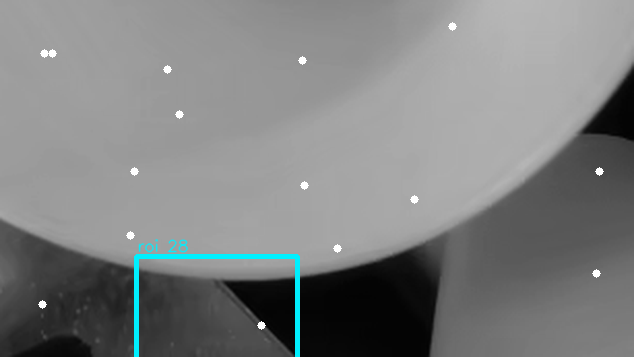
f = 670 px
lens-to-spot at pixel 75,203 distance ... 2.6 inches
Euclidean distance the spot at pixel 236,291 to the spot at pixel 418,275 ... 1.8 inches
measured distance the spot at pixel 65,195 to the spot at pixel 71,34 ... 1.0 inches
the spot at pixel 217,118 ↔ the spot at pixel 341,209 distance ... 0.9 inches
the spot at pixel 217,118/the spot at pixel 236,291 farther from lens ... The spot at pixel 236,291
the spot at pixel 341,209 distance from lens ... 2.5 inches
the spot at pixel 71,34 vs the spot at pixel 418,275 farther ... The spot at pixel 418,275
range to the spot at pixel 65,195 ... 2.6 inches
